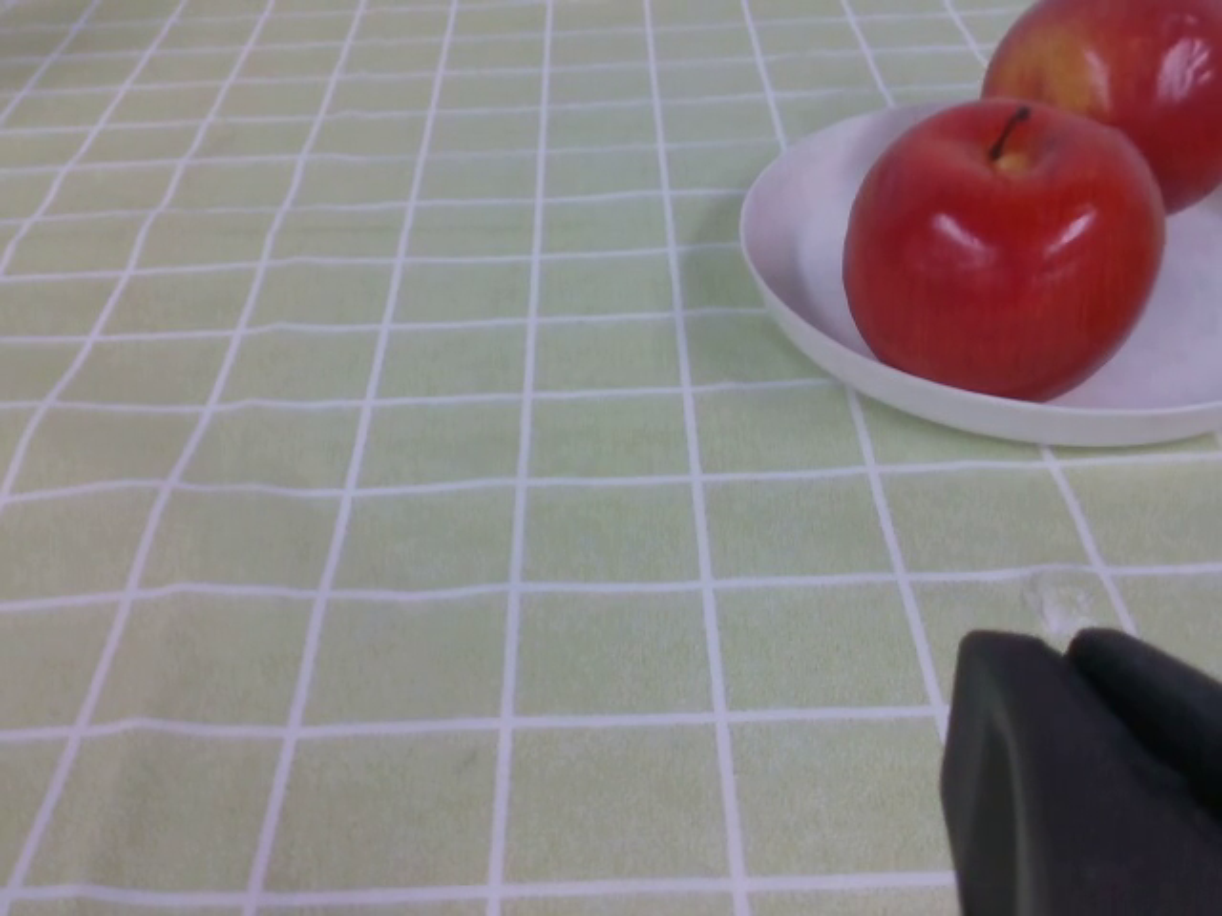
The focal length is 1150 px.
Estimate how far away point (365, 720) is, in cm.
26.3
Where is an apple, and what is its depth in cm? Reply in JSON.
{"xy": [1007, 237], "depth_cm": 28.2}
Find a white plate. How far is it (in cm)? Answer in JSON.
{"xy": [1156, 392], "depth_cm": 32.9}
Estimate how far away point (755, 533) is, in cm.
30.1
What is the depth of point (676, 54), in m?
0.53
